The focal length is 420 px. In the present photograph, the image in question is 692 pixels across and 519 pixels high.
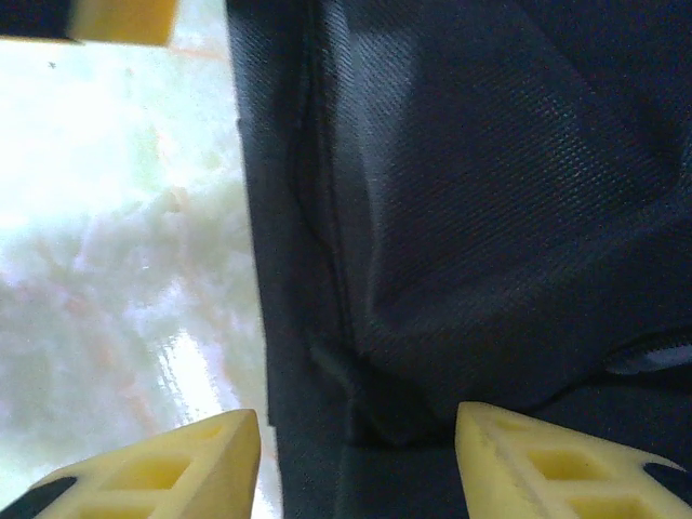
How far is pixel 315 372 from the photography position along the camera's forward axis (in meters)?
0.129

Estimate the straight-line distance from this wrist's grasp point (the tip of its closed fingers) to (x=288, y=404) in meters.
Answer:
0.050

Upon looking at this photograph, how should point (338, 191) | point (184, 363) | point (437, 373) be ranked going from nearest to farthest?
point (437, 373) → point (338, 191) → point (184, 363)

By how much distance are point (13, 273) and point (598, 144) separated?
0.867 ft

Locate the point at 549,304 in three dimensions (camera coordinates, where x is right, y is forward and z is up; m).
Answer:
(0.041, 0.085, -0.009)

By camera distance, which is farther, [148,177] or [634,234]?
[148,177]

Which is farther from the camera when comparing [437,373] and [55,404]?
[55,404]

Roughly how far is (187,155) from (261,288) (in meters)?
0.115

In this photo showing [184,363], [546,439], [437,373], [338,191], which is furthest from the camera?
[184,363]

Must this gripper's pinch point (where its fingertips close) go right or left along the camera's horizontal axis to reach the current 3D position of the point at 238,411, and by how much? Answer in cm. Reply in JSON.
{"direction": "left", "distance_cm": 2.5}

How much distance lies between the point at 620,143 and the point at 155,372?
0.203 metres

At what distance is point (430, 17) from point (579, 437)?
0.089 m

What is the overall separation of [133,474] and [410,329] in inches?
2.23

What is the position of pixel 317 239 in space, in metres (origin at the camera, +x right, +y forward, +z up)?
(-0.010, 0.131, 0.006)

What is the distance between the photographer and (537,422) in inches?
3.06

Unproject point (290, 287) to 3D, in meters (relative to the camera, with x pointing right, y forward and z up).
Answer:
(-0.018, 0.132, -0.008)

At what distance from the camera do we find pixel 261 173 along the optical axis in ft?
0.429

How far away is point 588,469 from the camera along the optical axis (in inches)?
2.65

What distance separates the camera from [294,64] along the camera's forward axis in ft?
0.411

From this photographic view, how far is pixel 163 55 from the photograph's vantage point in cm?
22.6

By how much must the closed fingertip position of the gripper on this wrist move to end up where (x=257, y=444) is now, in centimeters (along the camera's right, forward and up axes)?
(-2.2, 0.1, -0.5)

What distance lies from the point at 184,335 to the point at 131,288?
0.123ft

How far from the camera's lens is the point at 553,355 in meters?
0.093

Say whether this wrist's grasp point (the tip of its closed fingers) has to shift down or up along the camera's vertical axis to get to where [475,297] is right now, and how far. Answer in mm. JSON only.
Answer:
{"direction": "up", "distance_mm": 29}

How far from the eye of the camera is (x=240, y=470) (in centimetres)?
8.0

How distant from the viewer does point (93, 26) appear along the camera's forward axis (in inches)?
3.10

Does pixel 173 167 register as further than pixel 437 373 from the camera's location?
Yes
